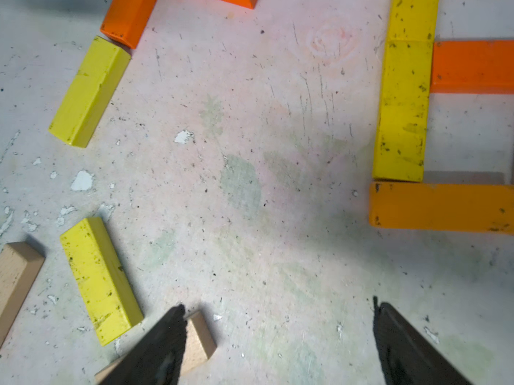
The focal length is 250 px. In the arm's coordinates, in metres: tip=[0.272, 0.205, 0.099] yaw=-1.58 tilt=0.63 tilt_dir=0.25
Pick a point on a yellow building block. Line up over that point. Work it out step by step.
Yellow building block: pixel (399, 141)
Where the gripper would land: (295, 267)
Offset right in the image ≈ 0.071 m
Offset up in the image ≈ 0.082 m
Image right, in the arm's axes = (cos(yaw), sin(yaw)) = (cos(-1.58), sin(-1.58)) = (-0.009, -1.000)
Image up, in the arm's axes = (-sin(yaw), cos(yaw)) = (1.000, -0.009)
Move = offset right × image right + offset up × image up = 0.071 × (-0.009, -1.000) + 0.082 × (1.000, -0.009) = (0.081, -0.072) m
New position = tip + move = (0.272, 0.205) + (0.081, -0.072) = (0.353, 0.133) m
Distance to move = √(0.081² + (-0.072)²) = 0.108 m
Lined up before moving (within 0.02 m)? 0.108 ≥ 0.02, so no
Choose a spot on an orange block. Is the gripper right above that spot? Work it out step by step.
Orange block: pixel (407, 206)
Where the gripper would land: (295, 267)
Offset right in the image ≈ 0.074 m
Offset up in the image ≈ 0.042 m
Image right, in the arm's axes = (cos(yaw), sin(yaw)) = (cos(-1.58), sin(-1.58)) = (-0.009, -1.000)
Image up, in the arm's axes = (-sin(yaw), cos(yaw)) = (1.000, -0.009)
Move = offset right × image right + offset up × image up = 0.074 × (-0.009, -1.000) + 0.042 × (1.000, -0.009) = (0.041, -0.074) m
New position = tip + move = (0.272, 0.205) + (0.041, -0.074) = (0.313, 0.131) m
Distance to move = √(0.041² + (-0.074)²) = 0.085 m
Lined up (within 0.02 m)? 0.085 ≥ 0.02, so no
